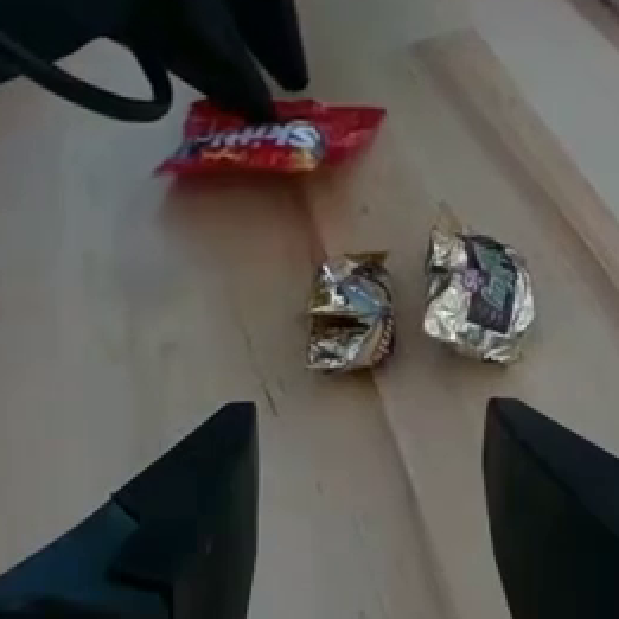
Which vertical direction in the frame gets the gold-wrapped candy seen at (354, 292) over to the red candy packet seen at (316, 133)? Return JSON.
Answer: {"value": "up"}
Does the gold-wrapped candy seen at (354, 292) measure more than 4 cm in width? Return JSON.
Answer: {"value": false}
